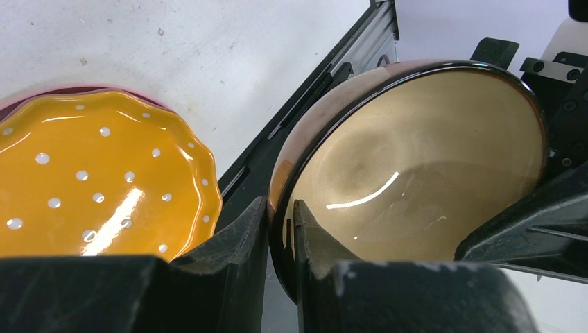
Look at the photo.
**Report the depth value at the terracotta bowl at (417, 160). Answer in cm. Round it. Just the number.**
17

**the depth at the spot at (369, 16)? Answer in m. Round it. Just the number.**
0.60

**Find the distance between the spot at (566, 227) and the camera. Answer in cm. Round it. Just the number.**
14

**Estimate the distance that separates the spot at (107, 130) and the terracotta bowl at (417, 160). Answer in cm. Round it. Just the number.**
23

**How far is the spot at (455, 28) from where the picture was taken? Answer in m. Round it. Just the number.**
0.60

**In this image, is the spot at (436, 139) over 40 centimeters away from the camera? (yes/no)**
No

